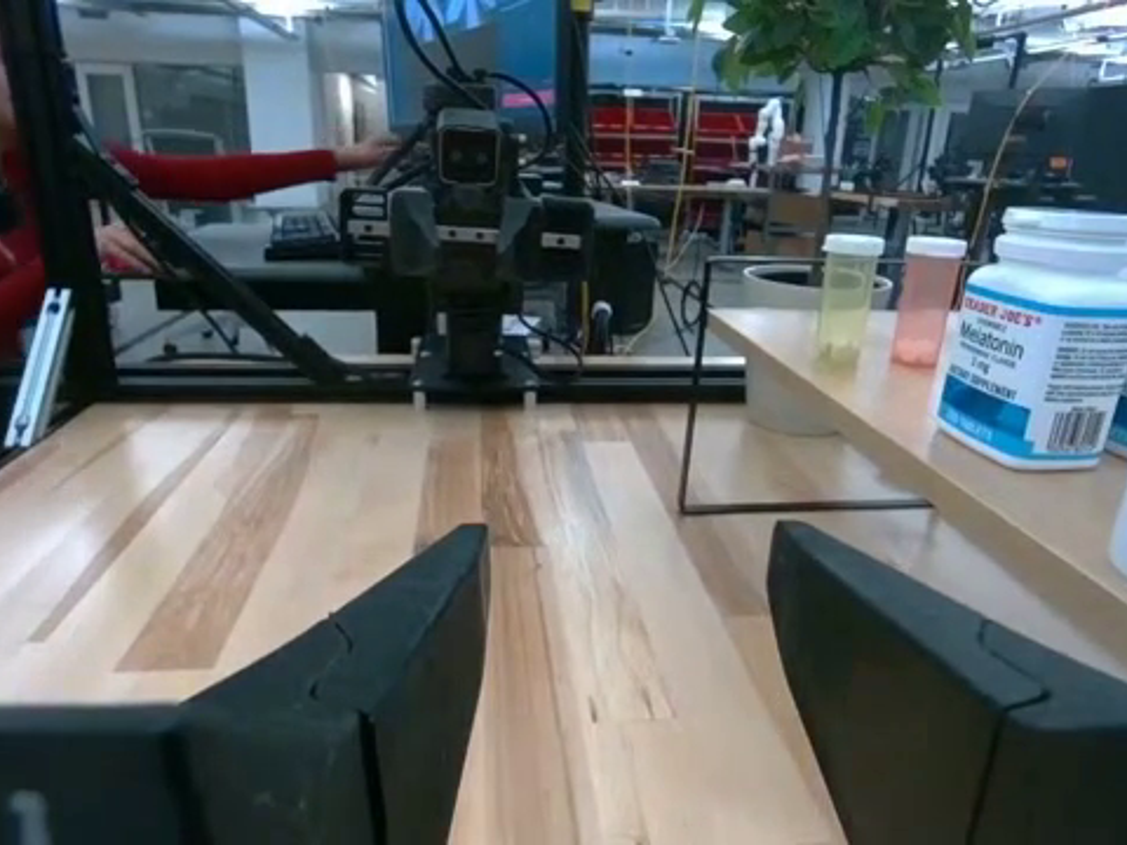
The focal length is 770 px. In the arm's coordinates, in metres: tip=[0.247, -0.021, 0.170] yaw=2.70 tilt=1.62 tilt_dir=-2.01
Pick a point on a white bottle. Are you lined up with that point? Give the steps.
White bottle: pixel (1050, 318)
Spot straight below the gripper: below the picture
Gap right in the picture ~ 0.141 m
Gap up in the picture ~ 0.135 m
Picture right, in the arm's axes = (cos(yaw), sin(yaw)) = (cos(2.70), sin(2.70)) = (-0.904, 0.427)
Picture up, in the arm's axes = (-sin(yaw), cos(yaw)) = (-0.427, -0.904)
Move = gap right * picture right + gap up * picture up = 0.141 * (-0.904, 0.427) + 0.135 * (-0.427, -0.904) = (-0.185, -0.062) m
Target = tip + move = (0.247, -0.021) + (-0.185, -0.062) = (0.062, -0.083) m
Distance to move = sqrt((-0.185)**2 + (-0.062)**2) = 0.195 m
Lined up (within 0.02 m)? 0.195 >= 0.02, so no
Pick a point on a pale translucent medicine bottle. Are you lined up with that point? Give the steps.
Pale translucent medicine bottle: pixel (851, 249)
Spot straight below the gripper: below the picture
Gap right in the picture ~ 0.124 m
Gap up in the picture ~ 0.267 m
Picture right, in the arm's axes = (cos(yaw), sin(yaw)) = (cos(2.70), sin(2.70)) = (-0.904, 0.427)
Picture up, in the arm's axes = (-sin(yaw), cos(yaw)) = (-0.427, -0.904)
Move = gap right * picture right + gap up * picture up = 0.124 * (-0.904, 0.427) + 0.267 * (-0.427, -0.904) = (-0.226, -0.188) m
Target = tip + move = (0.247, -0.021) + (-0.226, -0.188) = (0.021, -0.209) m
Distance to move = sqrt((-0.226)**2 + (-0.188)**2) = 0.294 m
Lined up (within 0.02 m)? 0.294 >= 0.02, so no
